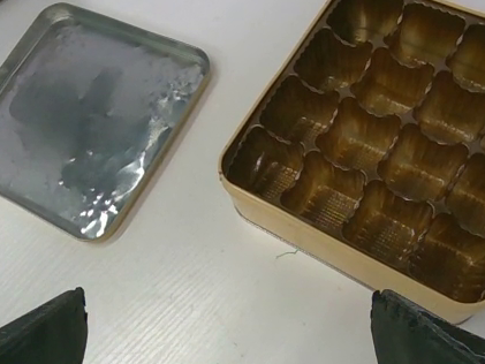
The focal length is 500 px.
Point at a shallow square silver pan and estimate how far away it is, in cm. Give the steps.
Position in the image: (82, 116)
Edges: (22, 206), (132, 25)
Size in pixels = √((132 - 22)² + (206 - 25)²) = 212 px
Physical size ≈ 18.6 cm
Distance = focal length · physical size / size in pixels = 500 · 18.6 / 212 = 43.9 cm
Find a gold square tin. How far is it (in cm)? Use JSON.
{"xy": [347, 255], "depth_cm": 29.6}
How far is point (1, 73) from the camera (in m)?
0.448
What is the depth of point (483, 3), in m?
0.384
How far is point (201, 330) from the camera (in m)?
0.344
